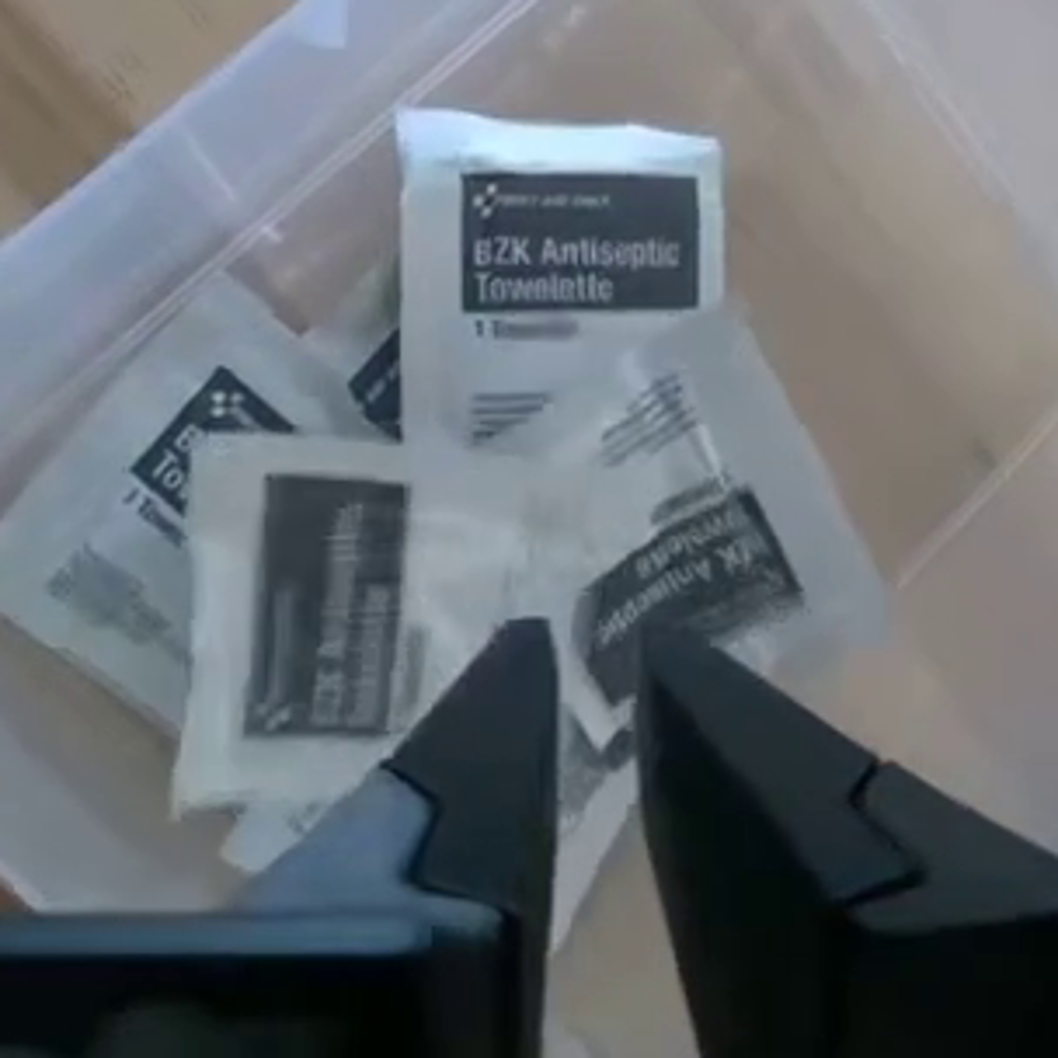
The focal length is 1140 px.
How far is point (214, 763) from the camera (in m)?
0.155
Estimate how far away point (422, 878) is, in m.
0.061
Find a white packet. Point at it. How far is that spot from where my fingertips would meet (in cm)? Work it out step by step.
Where the fingertips would meet: pixel (619, 679), depth ~ 10.9 cm
White packet: pixel (558, 214), depth ~ 16.7 cm
Ahead = object depth - fingertip depth = 16.7 - 10.9 = 5.8 cm
Right of the fingertips ~ -0.3 cm
Down from the fingertips ~ -5.9 cm
Straight-line distance = sqrt(ahead**2 + right**2 + down**2) = sqrt(5.8**2 + (-0.3)**2 + (-5.9)**2) = 8.3 cm
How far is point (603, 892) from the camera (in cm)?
18.4
